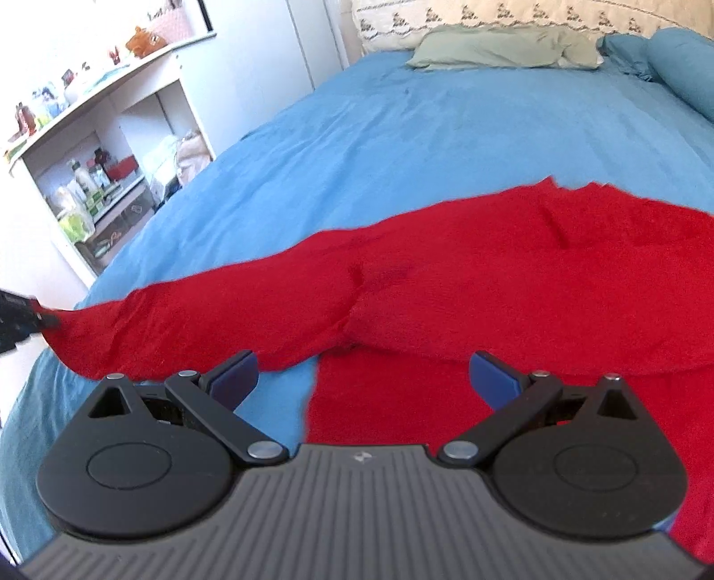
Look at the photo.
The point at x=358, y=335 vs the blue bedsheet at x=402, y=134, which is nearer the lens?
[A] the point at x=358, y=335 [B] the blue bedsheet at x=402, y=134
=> [A] the point at x=358, y=335
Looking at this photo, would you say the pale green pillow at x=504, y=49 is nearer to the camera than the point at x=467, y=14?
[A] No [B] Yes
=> [B] Yes
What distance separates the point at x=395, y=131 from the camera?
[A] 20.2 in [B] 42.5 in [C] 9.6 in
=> [A] 20.2 in
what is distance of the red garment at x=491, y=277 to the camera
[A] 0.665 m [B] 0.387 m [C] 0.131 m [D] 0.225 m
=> [D] 0.225 m
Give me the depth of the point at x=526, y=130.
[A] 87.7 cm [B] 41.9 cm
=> [B] 41.9 cm
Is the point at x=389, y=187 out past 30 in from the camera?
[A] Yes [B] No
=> [B] No
